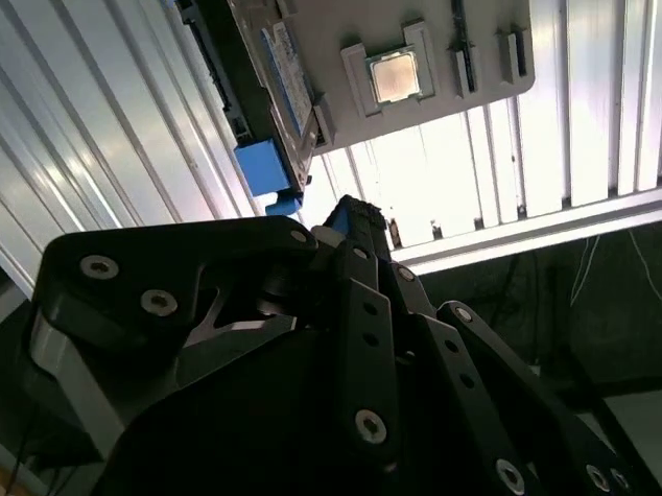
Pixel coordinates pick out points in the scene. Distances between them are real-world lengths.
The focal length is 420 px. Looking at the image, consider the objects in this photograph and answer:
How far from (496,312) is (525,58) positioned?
133.2 centimetres

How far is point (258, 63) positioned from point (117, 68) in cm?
21.2

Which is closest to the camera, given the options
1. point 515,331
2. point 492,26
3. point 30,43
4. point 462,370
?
point 462,370

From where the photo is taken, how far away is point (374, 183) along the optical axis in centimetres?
37.8

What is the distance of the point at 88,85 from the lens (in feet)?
1.123

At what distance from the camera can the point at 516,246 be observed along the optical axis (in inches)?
15.85

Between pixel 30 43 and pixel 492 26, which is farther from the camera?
pixel 30 43

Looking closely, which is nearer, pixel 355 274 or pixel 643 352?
pixel 355 274

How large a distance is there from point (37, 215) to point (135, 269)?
0.423 m

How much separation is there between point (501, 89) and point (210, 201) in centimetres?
27.2

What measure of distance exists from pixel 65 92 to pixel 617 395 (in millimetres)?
2095

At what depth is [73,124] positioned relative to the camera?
1.184ft

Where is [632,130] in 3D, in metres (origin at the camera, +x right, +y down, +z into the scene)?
(0.252, -0.099, 0.342)

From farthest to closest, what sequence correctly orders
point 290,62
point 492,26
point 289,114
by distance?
point 492,26 → point 290,62 → point 289,114

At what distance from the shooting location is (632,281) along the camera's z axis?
4.648 feet

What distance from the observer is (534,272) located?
1394 mm

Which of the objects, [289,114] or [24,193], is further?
[24,193]

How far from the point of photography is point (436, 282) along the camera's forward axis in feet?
4.698

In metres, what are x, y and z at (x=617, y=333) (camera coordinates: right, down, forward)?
(1.077, 0.322, 1.541)

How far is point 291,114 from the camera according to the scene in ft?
0.759

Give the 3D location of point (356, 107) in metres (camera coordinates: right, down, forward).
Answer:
(0.021, -0.113, 0.332)

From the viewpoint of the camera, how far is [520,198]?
38.6 cm

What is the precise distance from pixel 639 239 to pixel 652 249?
0.214 feet
